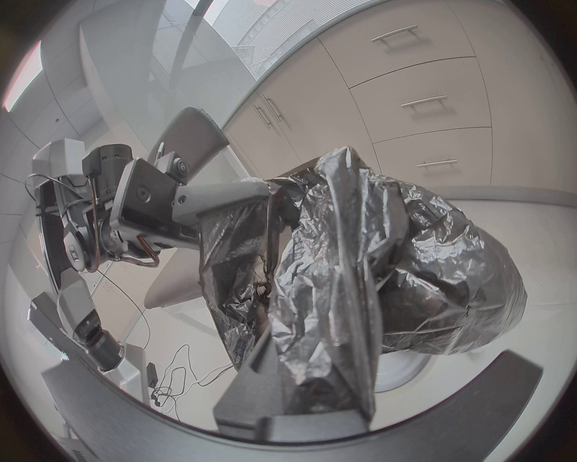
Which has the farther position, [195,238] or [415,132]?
[415,132]

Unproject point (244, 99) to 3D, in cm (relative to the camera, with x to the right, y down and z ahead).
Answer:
(-22.4, -66.1, 62.9)

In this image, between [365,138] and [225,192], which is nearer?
[225,192]

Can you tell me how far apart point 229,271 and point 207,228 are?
1.42 inches

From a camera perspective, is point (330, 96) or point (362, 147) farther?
point (362, 147)

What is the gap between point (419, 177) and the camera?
49.0 cm

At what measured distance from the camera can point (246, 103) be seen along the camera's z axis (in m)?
0.646

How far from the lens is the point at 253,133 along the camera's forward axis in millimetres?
795

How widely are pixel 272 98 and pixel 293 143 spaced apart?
0.242 m

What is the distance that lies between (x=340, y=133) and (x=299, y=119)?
0.643ft

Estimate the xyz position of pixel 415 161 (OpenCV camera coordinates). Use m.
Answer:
(0.480, -0.261, 0.459)

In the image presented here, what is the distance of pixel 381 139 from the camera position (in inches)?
18.92

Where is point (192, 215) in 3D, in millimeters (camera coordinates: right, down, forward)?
(-68, -11, 99)

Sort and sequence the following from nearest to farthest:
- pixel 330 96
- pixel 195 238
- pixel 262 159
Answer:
1. pixel 195 238
2. pixel 330 96
3. pixel 262 159

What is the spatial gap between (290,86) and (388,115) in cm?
39.8

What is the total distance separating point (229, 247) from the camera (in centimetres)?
10.9

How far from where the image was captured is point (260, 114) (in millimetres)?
673

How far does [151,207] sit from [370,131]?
66.9 centimetres

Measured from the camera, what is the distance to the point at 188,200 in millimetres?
98

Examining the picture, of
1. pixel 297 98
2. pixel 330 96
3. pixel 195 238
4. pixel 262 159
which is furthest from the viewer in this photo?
pixel 262 159

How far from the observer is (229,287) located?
115 mm

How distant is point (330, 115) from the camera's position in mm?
518

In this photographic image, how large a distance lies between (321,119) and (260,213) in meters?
0.648
